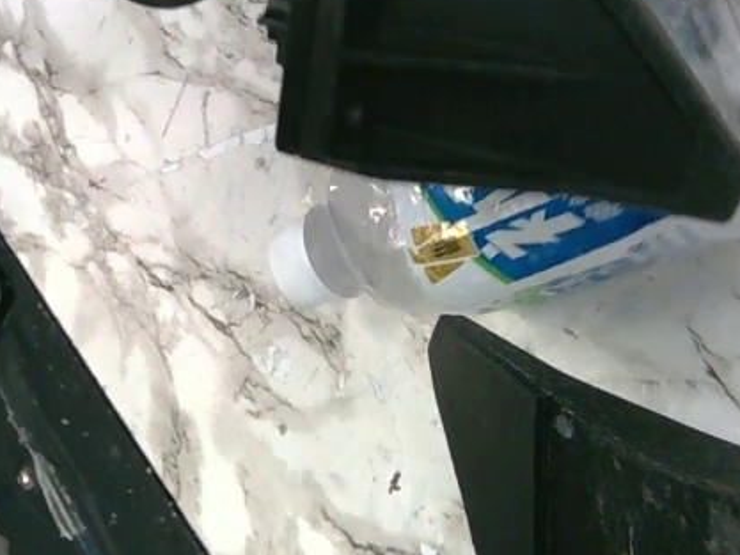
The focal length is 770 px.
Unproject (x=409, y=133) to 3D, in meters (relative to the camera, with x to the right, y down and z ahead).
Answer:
(0.007, -0.029, 0.156)

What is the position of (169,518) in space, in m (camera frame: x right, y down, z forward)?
(-0.092, 0.110, 0.347)

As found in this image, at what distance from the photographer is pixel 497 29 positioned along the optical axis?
141 millimetres

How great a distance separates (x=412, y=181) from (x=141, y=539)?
0.274 metres

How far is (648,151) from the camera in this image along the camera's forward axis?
0.150 m

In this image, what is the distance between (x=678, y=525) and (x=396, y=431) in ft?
0.693

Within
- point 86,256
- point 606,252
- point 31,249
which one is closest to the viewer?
point 606,252

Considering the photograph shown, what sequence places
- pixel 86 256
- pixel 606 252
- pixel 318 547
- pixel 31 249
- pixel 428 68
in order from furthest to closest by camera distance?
pixel 31 249 → pixel 86 256 → pixel 318 547 → pixel 606 252 → pixel 428 68

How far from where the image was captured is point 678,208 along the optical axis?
0.156 m

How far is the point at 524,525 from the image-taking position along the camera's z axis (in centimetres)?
11.0

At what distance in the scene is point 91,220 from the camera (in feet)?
1.271

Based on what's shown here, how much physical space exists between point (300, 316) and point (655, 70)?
0.191 meters

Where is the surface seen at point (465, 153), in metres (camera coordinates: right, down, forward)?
(0.018, -0.025, 0.156)

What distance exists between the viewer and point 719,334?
228 millimetres

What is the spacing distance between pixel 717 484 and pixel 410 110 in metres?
0.097

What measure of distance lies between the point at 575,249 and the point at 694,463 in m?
0.118

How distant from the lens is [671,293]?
23.4 cm

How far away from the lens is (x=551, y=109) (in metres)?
0.149

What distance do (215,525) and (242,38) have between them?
0.698 ft

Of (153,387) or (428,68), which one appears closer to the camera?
(428,68)

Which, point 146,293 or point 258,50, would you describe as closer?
point 258,50

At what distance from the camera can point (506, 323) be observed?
262 mm

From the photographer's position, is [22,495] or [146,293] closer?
[146,293]
